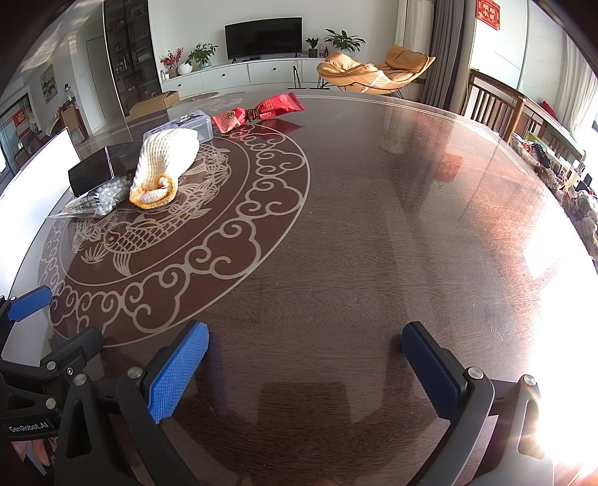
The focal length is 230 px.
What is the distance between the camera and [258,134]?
25.6 cm

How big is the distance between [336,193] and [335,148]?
81 mm

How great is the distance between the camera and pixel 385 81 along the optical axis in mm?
1231

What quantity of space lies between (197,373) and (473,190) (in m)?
0.297

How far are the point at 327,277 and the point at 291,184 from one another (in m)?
0.094

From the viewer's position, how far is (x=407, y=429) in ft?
0.271

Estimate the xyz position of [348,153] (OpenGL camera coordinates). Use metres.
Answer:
(0.049, 0.110, -0.224)

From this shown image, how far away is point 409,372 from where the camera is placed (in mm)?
101

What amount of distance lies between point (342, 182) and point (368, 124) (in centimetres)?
16.5

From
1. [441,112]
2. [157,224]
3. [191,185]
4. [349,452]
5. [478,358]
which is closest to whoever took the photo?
[349,452]

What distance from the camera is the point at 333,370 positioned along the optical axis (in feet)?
0.343

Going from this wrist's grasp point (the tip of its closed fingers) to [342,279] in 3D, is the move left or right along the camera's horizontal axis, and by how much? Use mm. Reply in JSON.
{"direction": "right", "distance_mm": 23}

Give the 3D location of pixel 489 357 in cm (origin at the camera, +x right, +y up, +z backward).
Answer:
(11.8, -6.4, -9.9)

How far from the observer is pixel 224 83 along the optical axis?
2082 mm

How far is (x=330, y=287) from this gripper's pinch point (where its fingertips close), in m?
0.024

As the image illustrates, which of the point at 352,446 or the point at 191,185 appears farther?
the point at 191,185

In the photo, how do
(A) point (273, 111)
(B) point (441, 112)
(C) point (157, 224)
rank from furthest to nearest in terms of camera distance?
(B) point (441, 112) > (A) point (273, 111) > (C) point (157, 224)

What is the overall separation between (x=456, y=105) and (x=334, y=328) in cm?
255.6

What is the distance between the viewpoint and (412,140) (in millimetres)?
259

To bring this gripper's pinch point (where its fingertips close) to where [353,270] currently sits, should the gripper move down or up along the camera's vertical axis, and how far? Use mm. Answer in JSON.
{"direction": "up", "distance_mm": 28}

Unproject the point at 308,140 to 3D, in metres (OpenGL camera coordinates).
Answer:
(0.006, 0.135, -0.242)

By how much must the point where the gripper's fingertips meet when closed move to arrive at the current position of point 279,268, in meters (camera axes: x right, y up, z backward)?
(-0.015, 0.029, -0.011)

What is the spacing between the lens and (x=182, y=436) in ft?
0.260

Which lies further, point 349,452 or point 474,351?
point 474,351

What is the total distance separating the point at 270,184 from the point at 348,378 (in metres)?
0.160

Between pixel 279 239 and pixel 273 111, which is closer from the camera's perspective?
pixel 279 239

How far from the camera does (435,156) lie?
0.236 m
